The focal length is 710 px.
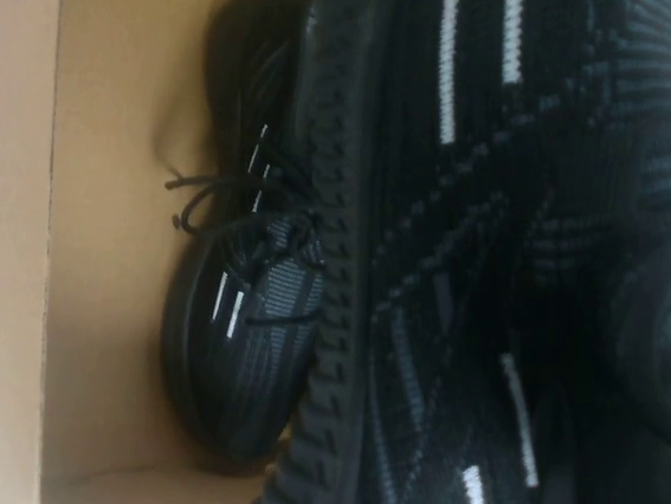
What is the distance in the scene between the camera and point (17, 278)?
0.260m

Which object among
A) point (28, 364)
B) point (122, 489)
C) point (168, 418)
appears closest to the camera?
point (28, 364)

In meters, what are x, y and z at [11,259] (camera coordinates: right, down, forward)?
(-0.122, 0.003, 0.270)

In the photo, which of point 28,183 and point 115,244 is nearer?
point 28,183

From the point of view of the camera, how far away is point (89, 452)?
0.372 m

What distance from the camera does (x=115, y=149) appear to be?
0.383 metres

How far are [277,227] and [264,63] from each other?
9.0cm

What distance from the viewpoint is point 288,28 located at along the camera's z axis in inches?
14.81

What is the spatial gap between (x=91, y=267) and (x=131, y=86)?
0.100 meters

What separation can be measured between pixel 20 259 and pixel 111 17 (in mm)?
177

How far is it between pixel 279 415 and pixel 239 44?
20.9 cm

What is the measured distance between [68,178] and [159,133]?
0.188 feet

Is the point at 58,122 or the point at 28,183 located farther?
the point at 58,122

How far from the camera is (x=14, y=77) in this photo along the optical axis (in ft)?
0.917

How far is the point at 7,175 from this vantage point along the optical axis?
0.917 ft

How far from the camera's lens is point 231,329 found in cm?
37.2

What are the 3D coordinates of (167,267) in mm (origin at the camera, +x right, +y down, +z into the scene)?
(-94, 9, 400)

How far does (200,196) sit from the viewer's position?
38.3 centimetres

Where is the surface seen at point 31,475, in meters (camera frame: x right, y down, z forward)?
(-0.103, 0.075, 0.242)

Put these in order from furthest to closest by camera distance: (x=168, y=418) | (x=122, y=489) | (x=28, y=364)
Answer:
(x=168, y=418), (x=122, y=489), (x=28, y=364)

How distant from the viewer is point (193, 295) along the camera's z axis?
38.0 cm

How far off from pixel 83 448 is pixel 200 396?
6.4 centimetres

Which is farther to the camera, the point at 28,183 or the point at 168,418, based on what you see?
the point at 168,418
